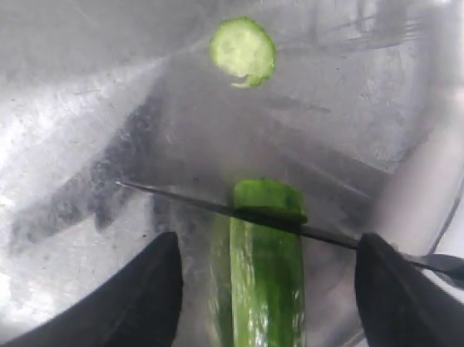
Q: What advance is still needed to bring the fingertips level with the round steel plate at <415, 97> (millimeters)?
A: Approximately 76 mm
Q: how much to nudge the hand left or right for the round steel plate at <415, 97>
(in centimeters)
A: 6.4 cm right
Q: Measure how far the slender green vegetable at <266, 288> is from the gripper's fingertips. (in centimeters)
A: Approximately 0.8 cm
